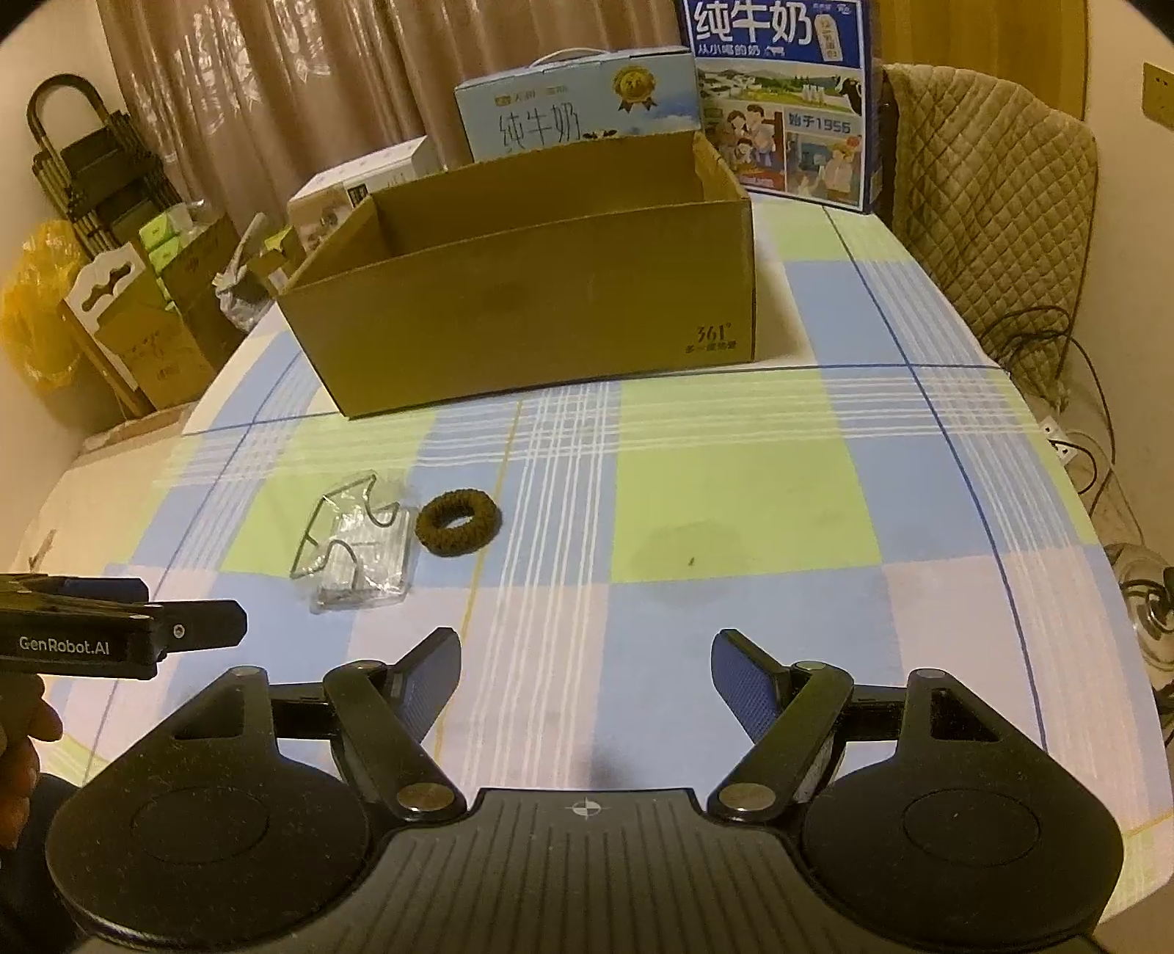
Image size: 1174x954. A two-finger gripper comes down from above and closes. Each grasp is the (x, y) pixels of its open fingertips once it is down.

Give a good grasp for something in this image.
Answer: [[431, 494], [492, 561]]

